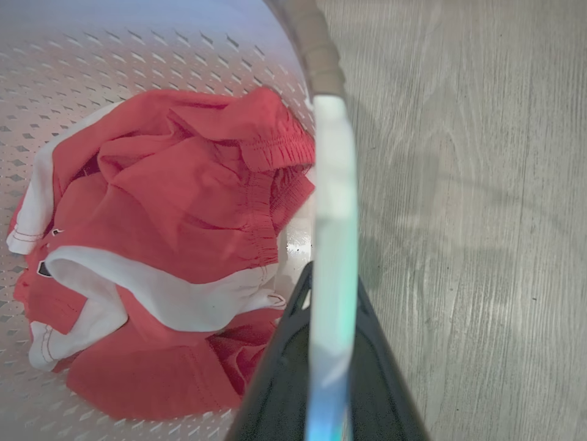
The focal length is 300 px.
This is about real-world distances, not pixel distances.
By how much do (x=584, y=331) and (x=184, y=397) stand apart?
304mm

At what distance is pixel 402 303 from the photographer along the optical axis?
0.253 metres

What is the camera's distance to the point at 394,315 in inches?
10.01

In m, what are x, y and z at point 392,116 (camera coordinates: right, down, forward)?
(0.088, -0.093, 0.260)

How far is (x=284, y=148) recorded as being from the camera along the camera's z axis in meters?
0.167

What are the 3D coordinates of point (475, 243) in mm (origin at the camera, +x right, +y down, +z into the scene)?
(154, 20, 240)

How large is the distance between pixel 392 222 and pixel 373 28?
177mm

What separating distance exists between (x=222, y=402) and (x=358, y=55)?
29.0 centimetres

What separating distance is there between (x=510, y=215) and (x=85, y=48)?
317 mm

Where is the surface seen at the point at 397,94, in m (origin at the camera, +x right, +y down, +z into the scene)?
(0.093, -0.113, 0.260)

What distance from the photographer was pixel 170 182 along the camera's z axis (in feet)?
0.586

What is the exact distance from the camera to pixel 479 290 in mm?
238

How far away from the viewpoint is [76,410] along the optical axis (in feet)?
0.628

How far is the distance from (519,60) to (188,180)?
0.285m

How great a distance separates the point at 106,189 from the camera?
0.631 ft

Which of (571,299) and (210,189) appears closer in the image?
(210,189)

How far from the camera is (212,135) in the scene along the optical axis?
6.72 inches

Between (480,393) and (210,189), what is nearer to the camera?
(210,189)

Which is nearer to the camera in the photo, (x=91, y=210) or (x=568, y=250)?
(x=91, y=210)

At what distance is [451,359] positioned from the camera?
0.792 feet

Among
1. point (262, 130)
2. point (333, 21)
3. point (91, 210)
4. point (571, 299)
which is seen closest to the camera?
point (262, 130)

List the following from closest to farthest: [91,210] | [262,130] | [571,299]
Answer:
[262,130] < [91,210] < [571,299]

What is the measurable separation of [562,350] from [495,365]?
0.056m
